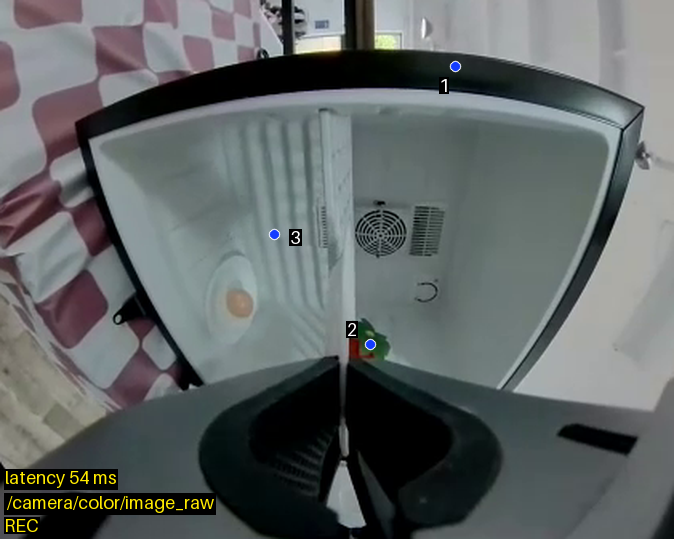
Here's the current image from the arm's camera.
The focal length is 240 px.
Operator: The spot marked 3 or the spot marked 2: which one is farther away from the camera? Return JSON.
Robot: {"answer": "spot marked 3"}
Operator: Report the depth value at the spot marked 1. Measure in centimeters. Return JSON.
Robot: {"answer_cm": 9.0}
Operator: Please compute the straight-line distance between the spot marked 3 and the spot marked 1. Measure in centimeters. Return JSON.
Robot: {"answer_cm": 36.3}
